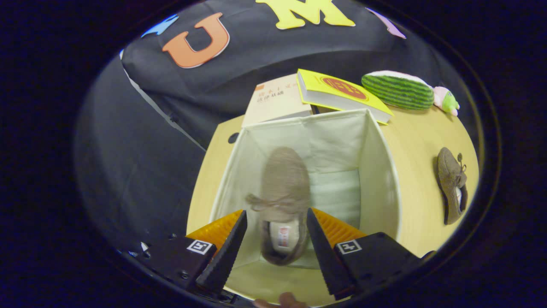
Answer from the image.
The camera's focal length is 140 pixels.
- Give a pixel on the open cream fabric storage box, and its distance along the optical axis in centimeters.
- (380, 171), 13.0 cm
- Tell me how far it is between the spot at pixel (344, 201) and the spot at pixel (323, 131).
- About 15.3 cm.
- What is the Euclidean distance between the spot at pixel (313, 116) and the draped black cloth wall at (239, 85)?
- Roughly 48.5 cm.
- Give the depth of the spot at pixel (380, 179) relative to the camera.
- 12.9 cm or so.
